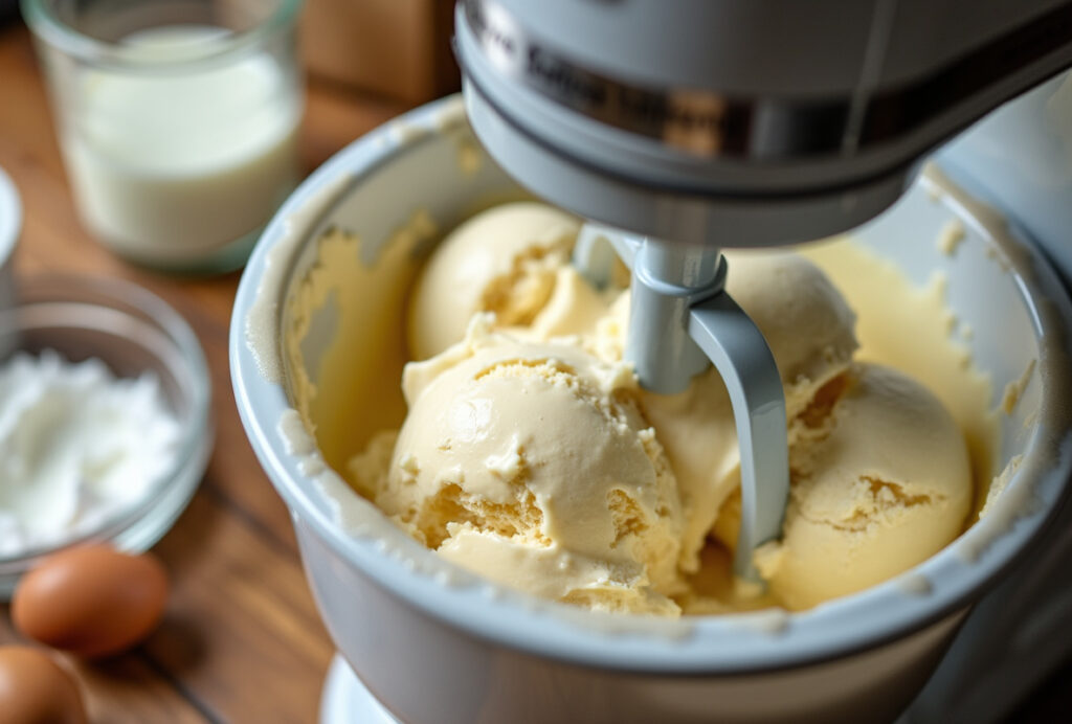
**Question:** Pick the nearer of the milk and the brown egg near (x=91, y=600).
**Answer:** the brown egg

**Question:** In terms of distance from the camera, does the point at (x=883, y=88) exceed the mixer beater arm?
**Answer:** nope

**Question:** what's the gap in depth from the point at (x=535, y=41) to the point at (x=445, y=289)
Answer in inches.
**Answer:** 6.5in

**Question:** Distance, the mixer beater arm near (x=686, y=349) to the milk near (x=181, y=148)? Answer in inches.
**Answer:** 11.9in

**Question:** Tell me how far into the scene the point at (x=245, y=317) sits, measured from the camera. Answer in inches.
**Answer:** 17.9in

